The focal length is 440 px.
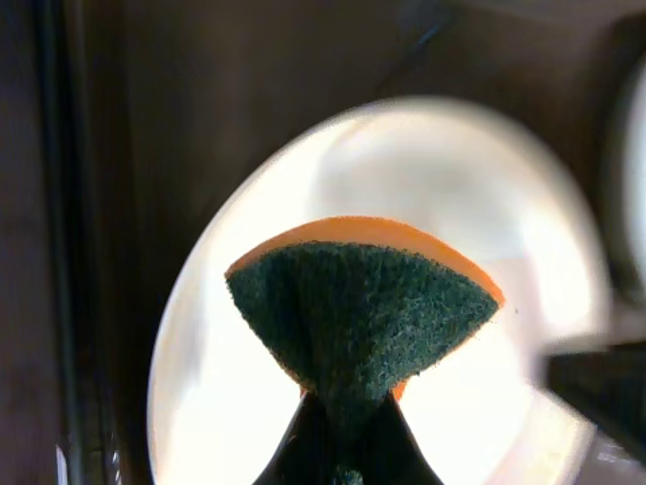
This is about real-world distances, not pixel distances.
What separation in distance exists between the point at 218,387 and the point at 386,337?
0.283 feet

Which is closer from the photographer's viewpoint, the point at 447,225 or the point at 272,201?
the point at 272,201

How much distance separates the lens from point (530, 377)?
19.8 cm

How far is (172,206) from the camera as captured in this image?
0.14m

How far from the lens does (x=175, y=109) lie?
0.451 feet

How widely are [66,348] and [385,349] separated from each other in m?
0.10

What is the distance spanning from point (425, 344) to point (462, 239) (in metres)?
0.11

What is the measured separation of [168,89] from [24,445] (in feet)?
0.36

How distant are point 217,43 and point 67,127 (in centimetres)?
5.1

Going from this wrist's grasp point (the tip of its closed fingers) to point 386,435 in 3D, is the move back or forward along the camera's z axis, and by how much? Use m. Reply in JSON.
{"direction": "back", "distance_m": 0.029}

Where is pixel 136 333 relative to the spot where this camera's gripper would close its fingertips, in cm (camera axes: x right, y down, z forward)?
(-6.2, -0.7, 4.0)

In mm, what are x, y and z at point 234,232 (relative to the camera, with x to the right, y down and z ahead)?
(-28, -3, 144)

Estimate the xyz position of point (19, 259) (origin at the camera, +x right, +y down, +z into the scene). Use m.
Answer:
(-0.081, 0.004, 0.121)

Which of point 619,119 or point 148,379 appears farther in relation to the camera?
point 619,119

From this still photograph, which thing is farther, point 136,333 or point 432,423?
point 432,423

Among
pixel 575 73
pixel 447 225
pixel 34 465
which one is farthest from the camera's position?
pixel 575 73

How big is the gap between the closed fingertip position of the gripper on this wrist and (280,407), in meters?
0.07

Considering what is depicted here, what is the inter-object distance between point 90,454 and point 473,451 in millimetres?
150

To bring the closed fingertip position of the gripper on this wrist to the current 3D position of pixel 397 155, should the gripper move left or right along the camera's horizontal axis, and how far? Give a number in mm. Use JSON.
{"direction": "right", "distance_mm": 23}

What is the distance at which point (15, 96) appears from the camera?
120mm

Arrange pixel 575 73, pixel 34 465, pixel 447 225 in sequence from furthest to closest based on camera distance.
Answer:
1. pixel 575 73
2. pixel 447 225
3. pixel 34 465

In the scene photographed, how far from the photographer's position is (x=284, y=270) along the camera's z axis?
0.265 ft

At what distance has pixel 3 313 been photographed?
0.12 m

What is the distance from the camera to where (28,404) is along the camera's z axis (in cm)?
12.4

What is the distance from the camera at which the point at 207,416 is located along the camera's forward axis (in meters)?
0.14

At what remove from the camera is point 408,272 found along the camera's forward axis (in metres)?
0.08

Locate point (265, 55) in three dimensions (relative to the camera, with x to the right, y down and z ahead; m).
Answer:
(-0.019, -0.062, 0.148)
